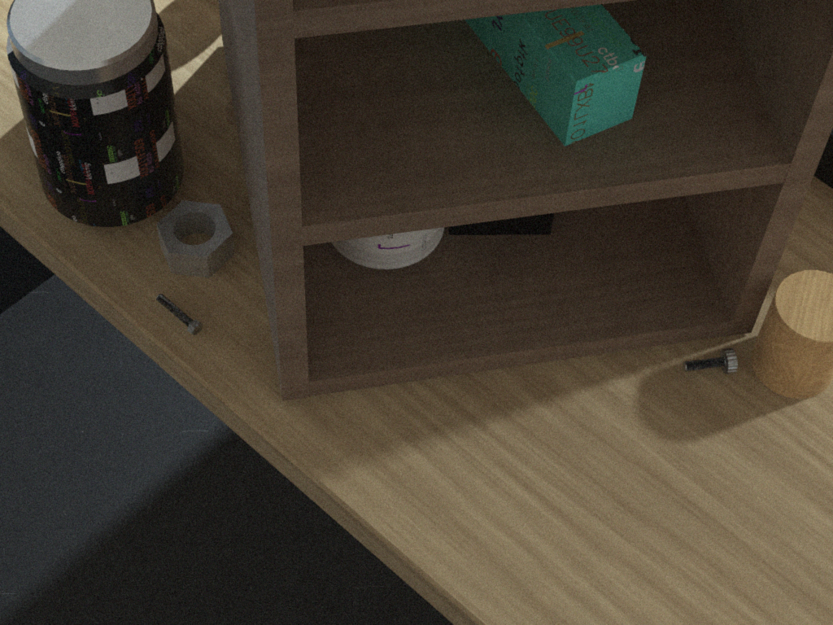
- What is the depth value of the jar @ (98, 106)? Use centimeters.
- 79.2 cm
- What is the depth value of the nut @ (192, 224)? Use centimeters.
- 87.5 cm
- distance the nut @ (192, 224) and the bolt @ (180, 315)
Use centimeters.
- 6.2 cm
